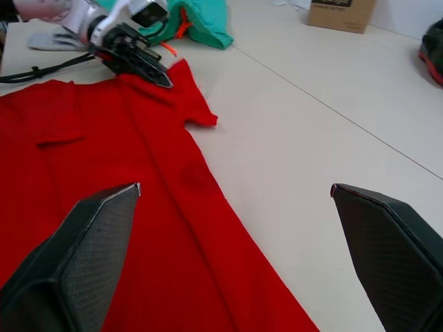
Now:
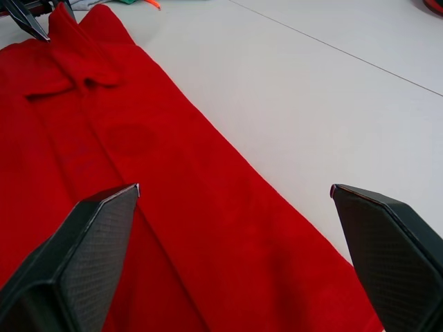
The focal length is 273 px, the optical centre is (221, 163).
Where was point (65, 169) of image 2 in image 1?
hidden
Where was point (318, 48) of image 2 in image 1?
[324, 113]
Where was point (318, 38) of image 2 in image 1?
[325, 103]
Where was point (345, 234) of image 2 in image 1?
on the gripper
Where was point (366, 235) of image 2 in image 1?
on the gripper
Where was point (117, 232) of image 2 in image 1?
on the gripper
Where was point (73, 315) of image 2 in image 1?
on the gripper
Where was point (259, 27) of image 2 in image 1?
[269, 85]
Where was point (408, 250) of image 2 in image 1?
on the gripper
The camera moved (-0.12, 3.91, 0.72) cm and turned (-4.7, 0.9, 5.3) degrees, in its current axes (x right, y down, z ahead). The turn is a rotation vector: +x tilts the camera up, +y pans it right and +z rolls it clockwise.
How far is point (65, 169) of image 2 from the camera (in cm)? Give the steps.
Same point in image 1: hidden, so can't triangulate
Estimated depth ≈ 19.3 cm
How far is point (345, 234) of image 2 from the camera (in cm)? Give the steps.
Same point in image 1: it moves with the camera, so can't triangulate
Estimated depth ≈ 9.3 cm
